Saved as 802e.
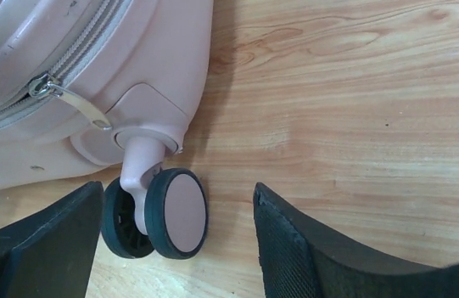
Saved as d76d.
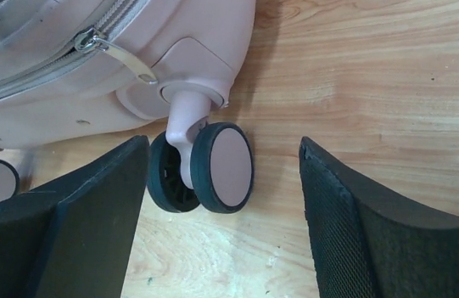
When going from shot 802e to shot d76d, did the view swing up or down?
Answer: down
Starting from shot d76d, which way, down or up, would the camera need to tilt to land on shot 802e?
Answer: up
